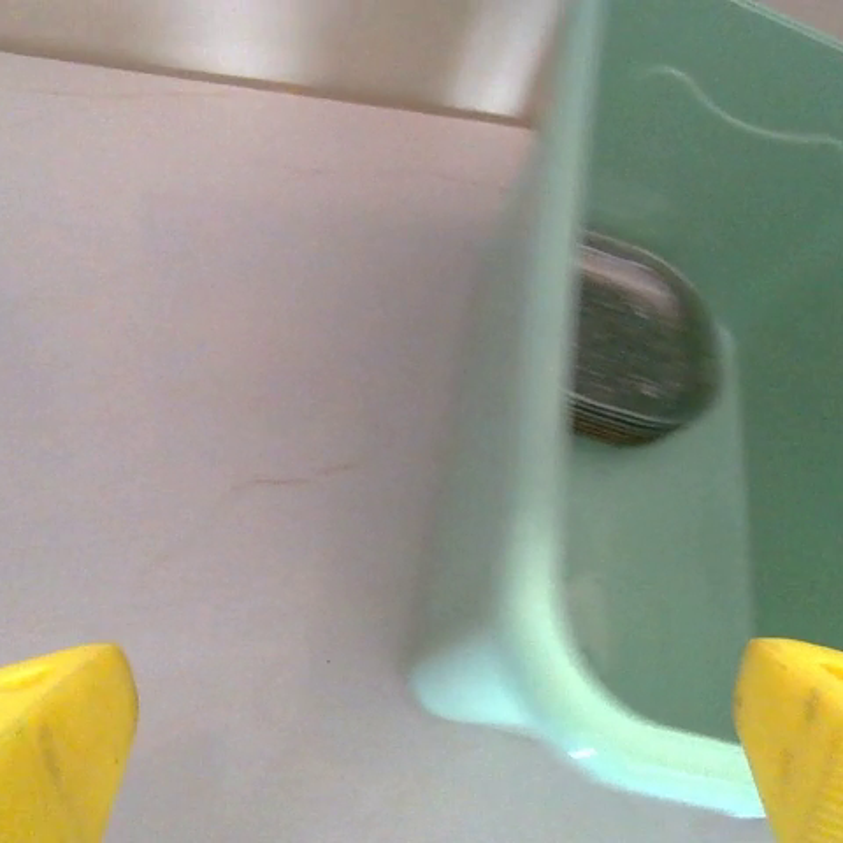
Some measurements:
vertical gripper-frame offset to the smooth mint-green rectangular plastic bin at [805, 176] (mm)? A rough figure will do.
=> 28 mm up
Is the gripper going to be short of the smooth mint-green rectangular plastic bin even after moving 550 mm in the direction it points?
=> No
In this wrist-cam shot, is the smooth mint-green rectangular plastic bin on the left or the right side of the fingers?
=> Right
